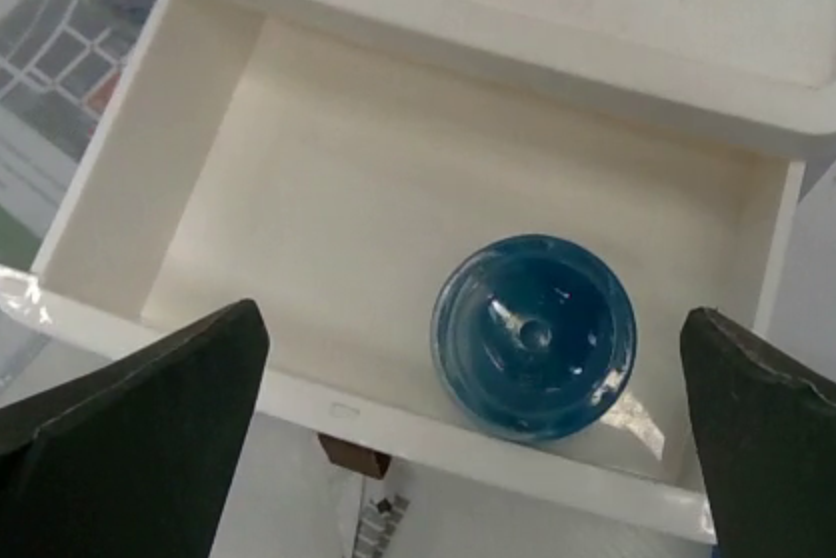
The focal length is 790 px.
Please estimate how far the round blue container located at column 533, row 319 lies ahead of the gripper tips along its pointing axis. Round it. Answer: That'd be 5 cm.
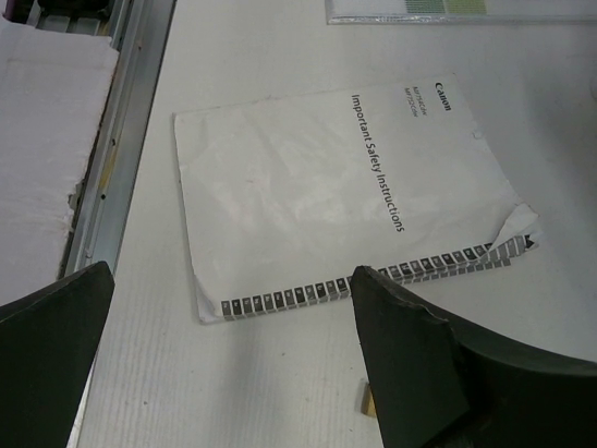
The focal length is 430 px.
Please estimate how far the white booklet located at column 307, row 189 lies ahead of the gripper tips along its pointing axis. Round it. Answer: That'd be 16 cm.
